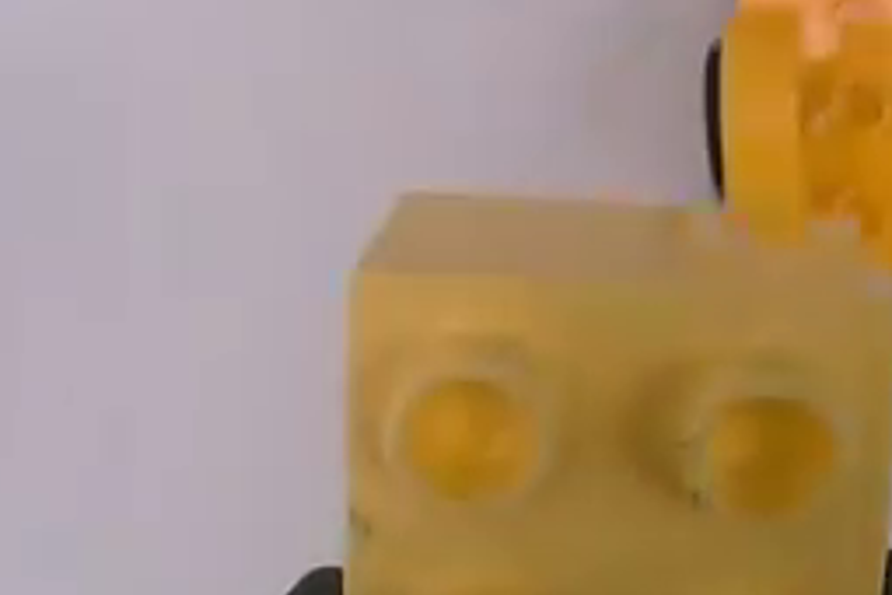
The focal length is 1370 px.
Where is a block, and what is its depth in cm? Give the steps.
Position in the image: (624, 411)
Endpoints: (350, 516), (884, 552)
Size in the image = sqrt((884 - 350)**2 + (552 - 516)**2) = 535 px
Physical size ~ 3.1 cm
Depth = focal length * physical size / size in the image = 1370 * 3.1 / 535 = 7.9 cm
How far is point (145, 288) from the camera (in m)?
0.251
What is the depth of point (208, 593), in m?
0.251
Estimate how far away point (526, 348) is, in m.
0.077
